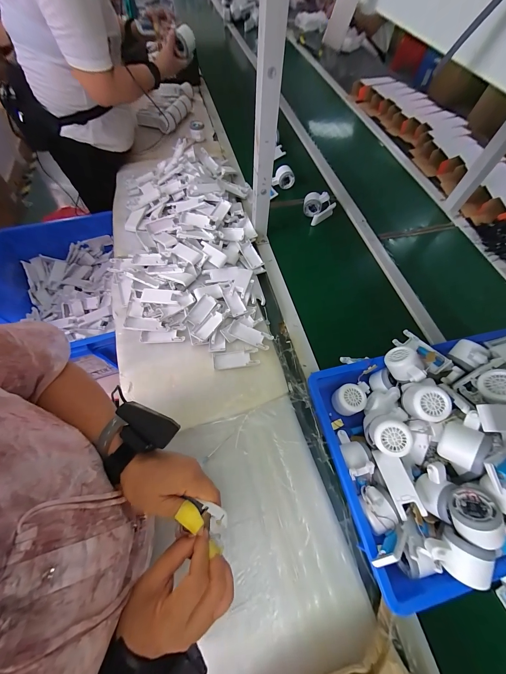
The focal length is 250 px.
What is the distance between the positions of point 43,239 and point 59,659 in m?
1.084

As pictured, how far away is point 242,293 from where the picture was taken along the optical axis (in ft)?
2.066

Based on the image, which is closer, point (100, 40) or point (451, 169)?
point (100, 40)

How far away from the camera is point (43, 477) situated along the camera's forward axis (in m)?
0.212

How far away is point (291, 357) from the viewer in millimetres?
606

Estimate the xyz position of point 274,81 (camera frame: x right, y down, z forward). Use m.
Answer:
(0.041, -0.486, 0.483)

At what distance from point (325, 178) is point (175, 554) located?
1154 mm

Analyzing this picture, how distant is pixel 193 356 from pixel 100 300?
45.7cm

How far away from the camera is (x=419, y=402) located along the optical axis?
421 millimetres

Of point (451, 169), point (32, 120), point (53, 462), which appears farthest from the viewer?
point (451, 169)

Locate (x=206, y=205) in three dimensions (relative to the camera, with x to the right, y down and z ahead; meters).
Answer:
(-0.137, -0.386, 0.748)

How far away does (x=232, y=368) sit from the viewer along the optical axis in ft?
1.883

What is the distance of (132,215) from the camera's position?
0.775 m

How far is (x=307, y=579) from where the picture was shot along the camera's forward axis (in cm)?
41.7

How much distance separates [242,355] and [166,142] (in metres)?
0.974

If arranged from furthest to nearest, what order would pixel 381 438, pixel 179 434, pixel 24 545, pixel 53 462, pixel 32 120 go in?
pixel 32 120 > pixel 179 434 > pixel 381 438 > pixel 53 462 > pixel 24 545

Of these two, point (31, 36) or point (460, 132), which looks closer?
point (31, 36)

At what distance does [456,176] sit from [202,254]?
997 millimetres

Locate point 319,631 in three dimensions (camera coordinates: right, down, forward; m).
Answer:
(0.098, 0.439, 0.379)

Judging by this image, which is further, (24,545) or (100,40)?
(100,40)

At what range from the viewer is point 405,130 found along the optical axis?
1.132m

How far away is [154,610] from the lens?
9.05 inches

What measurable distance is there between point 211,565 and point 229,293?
0.507 m
